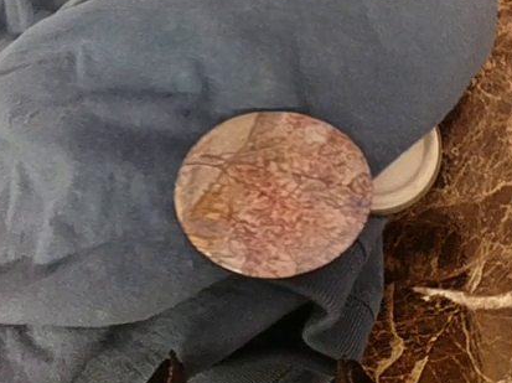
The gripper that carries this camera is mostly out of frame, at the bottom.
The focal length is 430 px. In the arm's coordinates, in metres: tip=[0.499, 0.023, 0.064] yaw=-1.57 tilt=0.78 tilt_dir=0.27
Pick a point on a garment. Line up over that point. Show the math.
Garment: pixel (118, 20)
Spot straight below the gripper: (273, 370)
Gap right in the image ~ -0.039 m
Gap up in the image ~ 0.096 m
Image right, in the arm's axes = (cos(yaw), sin(yaw)) = (cos(-1.57), sin(-1.57)) = (0.001, -1.000)
Image up, in the arm's axes = (-sin(yaw), cos(yaw)) = (1.000, 0.001)
Move = gap right * image right + gap up * image up = -0.039 * (0.001, -1.000) + 0.096 * (1.000, 0.001) = (0.096, 0.039) m
New position = tip + move = (0.499, 0.023) + (0.096, 0.039) = (0.595, 0.062) m
Length of the move = sqrt(0.096**2 + 0.039**2) = 0.104 m
Lined up already (within 0.02 m)? 0.104 >= 0.02, so no
